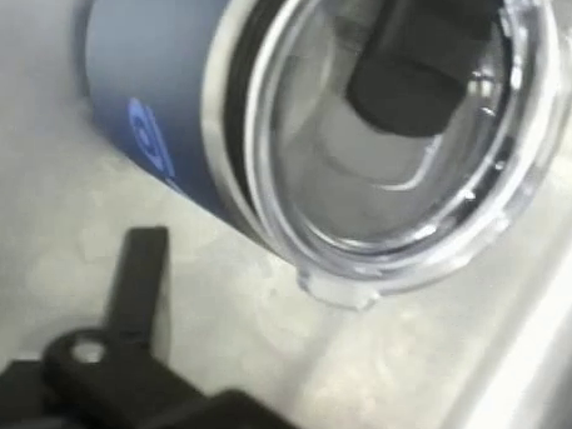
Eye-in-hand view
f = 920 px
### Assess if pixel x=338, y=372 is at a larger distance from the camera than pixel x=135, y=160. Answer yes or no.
yes

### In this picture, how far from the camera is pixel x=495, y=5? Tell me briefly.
About 212 millimeters.

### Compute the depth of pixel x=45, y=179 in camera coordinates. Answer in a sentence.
That's 292 millimeters.

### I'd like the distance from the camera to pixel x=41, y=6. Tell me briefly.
Approximately 273 millimeters.

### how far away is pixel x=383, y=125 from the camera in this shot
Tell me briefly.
Roughly 212 millimeters from the viewpoint.

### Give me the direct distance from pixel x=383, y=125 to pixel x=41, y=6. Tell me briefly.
Approximately 122 millimeters.

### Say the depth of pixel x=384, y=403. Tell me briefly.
399 millimeters from the camera.

